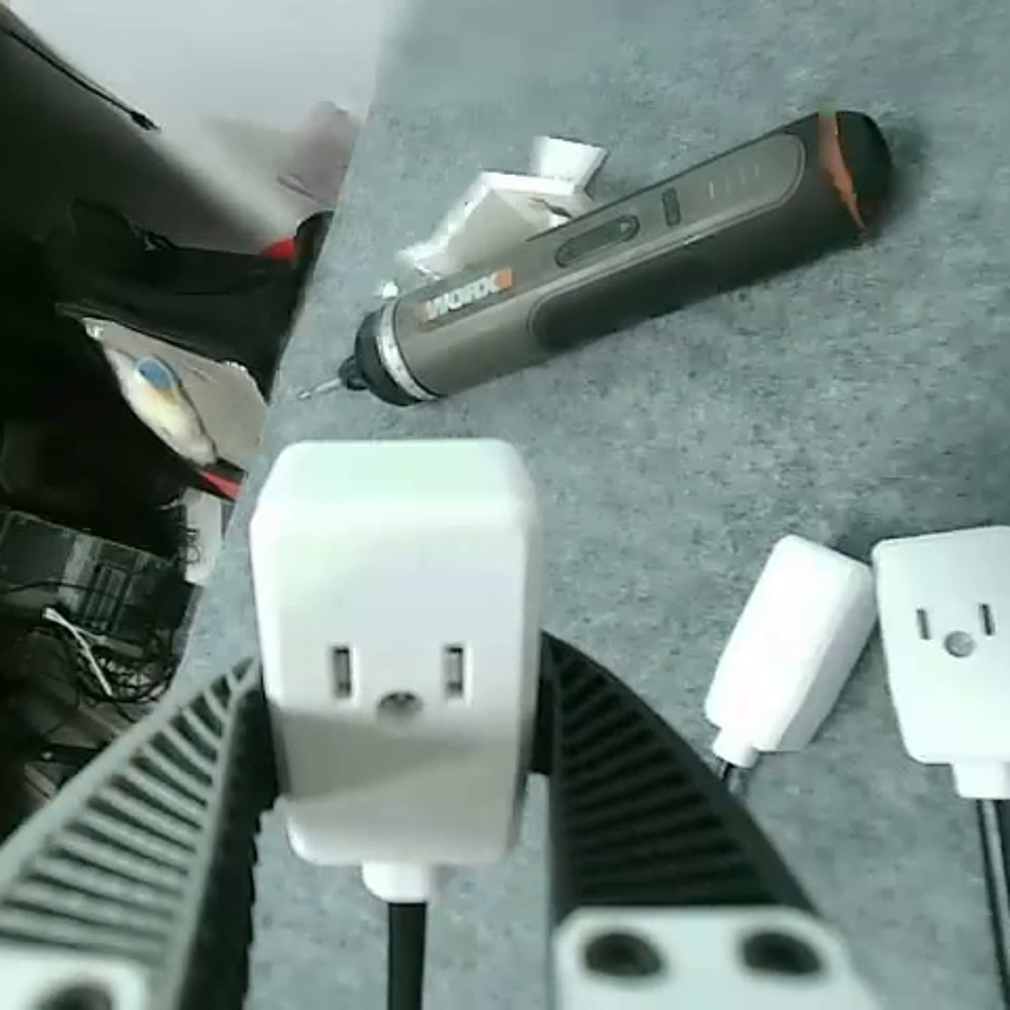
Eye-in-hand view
How long does the grey electric screwdriver measure from end to end?
Measured along its longest side, the grey electric screwdriver is about 18.1 cm.

Depth-wise, the grey electric screwdriver or the white outlet socket: which comes first?
In this photo, of the grey electric screwdriver and the white outlet socket, the one closer to the camera is the white outlet socket.

Does the white outlet socket fit in 8 cm of space side to side? Reply YES or NO.
YES

open gripper how much for the grey electric screwdriver?
The grey electric screwdriver has a width of 3.6 cm.

